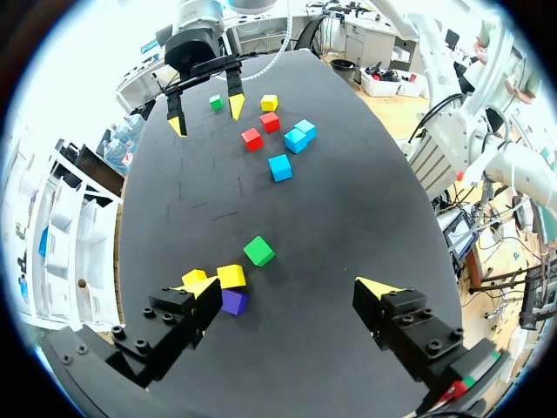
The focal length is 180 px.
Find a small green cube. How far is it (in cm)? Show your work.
Location: (258, 250)
Edges: (251, 242), (267, 261)
Apparent size = √((267 - 251)² + (261 - 242)²) = 25 px
Physical size ≈ 3.5 cm
Distance = focal length · physical size / apparent size = 180 · 3.5 / 25 = 25.2 cm
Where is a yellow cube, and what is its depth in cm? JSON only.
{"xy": [270, 102], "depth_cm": 36.2}
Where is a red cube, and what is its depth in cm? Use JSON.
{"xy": [252, 137], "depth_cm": 32.1}
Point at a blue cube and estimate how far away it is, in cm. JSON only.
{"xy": [281, 169], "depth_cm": 28.9}
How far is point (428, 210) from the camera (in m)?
0.265
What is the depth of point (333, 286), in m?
0.244
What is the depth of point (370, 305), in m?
0.081
